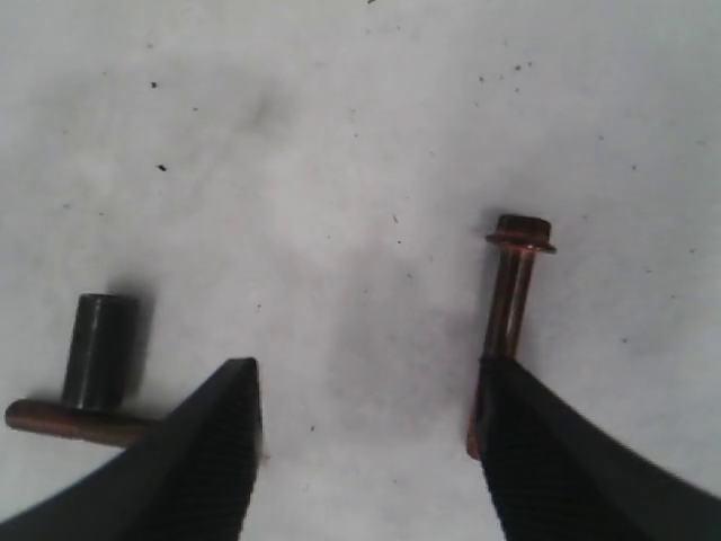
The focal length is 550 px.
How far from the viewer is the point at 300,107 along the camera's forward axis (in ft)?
0.619

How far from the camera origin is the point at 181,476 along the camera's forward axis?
0.075 meters

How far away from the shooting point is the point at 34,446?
0.188 m

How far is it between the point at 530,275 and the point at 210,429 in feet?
0.371

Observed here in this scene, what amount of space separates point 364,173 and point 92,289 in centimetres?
10.0

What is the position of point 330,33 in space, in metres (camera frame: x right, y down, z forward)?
(-0.010, -0.072, 0.190)

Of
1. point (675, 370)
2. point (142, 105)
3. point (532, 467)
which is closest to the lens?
point (532, 467)

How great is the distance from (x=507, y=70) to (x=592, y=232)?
5.9cm

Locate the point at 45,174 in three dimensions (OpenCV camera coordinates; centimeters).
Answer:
(-11.0, -2.5, 19.5)

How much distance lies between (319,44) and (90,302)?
0.112 metres

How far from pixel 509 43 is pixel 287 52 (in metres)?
0.074

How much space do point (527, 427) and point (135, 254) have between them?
146mm

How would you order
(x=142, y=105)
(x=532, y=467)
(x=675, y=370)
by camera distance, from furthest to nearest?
(x=142, y=105), (x=675, y=370), (x=532, y=467)

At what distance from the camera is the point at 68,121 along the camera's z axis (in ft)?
0.642

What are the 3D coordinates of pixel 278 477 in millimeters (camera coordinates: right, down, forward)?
(-27, 75, 181)

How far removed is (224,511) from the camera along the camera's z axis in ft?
0.309

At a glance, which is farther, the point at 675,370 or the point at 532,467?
the point at 675,370

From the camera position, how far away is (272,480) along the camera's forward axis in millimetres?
181

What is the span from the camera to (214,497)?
0.290 ft

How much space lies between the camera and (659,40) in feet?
0.592

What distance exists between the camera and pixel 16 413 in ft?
0.598

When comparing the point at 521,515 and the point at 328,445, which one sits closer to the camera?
the point at 521,515
